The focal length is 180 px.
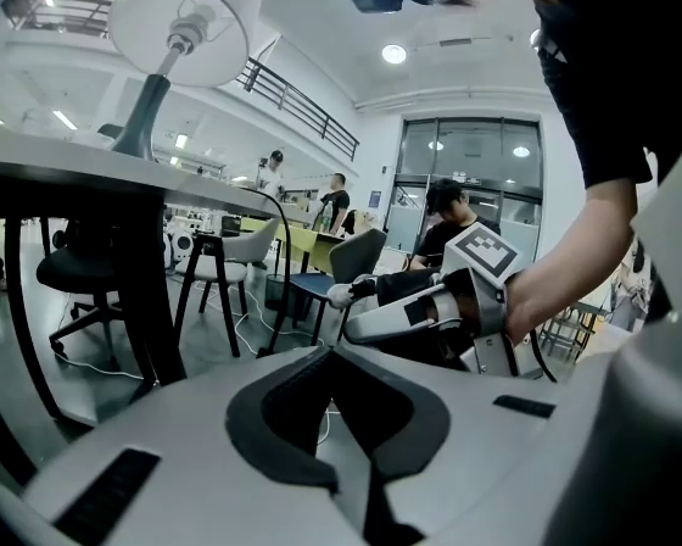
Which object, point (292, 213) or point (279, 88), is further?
point (279, 88)

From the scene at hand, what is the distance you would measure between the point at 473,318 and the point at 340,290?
645 mm

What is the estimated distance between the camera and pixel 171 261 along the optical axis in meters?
1.63

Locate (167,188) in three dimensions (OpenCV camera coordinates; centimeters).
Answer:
(-11.6, -5.5, 8.5)

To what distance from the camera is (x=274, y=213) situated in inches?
7.73

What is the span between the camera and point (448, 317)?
0.481ft

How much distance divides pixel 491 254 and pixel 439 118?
575.6cm

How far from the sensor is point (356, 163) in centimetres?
468.1

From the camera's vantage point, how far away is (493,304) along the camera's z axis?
12.7cm

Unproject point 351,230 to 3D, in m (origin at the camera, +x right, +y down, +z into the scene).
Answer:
(0.273, -1.085, 4.663)

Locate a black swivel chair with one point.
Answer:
(87, 274)

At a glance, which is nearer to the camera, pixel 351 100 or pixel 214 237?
pixel 214 237

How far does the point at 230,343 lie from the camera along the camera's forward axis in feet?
2.74

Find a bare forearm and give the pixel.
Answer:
(585, 267)

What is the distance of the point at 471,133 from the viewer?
321.7cm

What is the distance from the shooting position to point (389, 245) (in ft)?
15.21

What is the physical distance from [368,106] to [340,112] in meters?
0.92

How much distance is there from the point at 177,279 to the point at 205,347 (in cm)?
116.6

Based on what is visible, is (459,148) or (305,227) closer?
(305,227)
